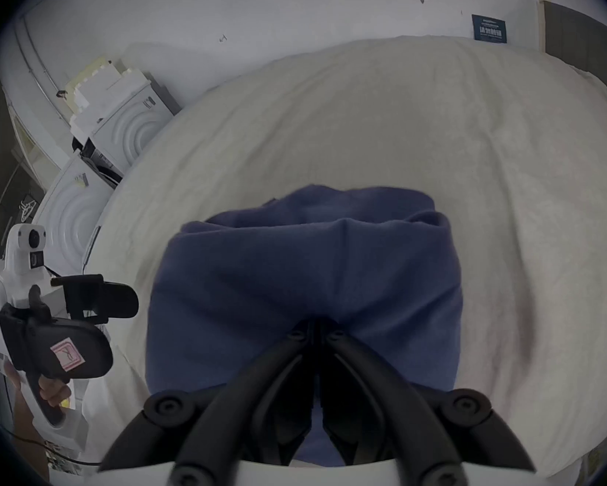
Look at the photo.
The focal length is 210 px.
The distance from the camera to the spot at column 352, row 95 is 11 inches.
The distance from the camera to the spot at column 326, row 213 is 6 inches.
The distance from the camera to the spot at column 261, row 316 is 5 inches.
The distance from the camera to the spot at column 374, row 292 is 4 inches.
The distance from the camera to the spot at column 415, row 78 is 9 inches.
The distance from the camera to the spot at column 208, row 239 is 6 inches.
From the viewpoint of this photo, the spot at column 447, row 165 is 6 inches away.
